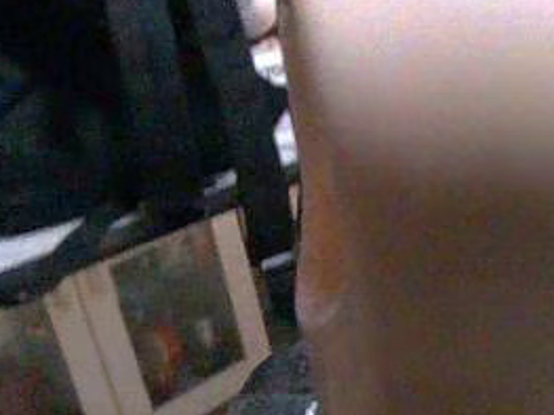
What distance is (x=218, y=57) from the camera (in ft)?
2.405

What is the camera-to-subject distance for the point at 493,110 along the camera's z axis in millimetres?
55

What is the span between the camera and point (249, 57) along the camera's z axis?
74.6 centimetres

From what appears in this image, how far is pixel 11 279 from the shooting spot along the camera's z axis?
2.476ft

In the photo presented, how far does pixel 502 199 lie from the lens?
0.056m

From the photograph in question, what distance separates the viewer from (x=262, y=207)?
0.760 meters

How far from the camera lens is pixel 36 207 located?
2.646 feet

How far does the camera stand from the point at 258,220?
0.764m

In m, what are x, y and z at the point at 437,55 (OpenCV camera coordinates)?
(0.011, -0.010, 0.057)

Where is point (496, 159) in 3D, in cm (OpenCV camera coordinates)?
(1.4, -0.3, 5.6)

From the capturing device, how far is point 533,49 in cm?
5.5
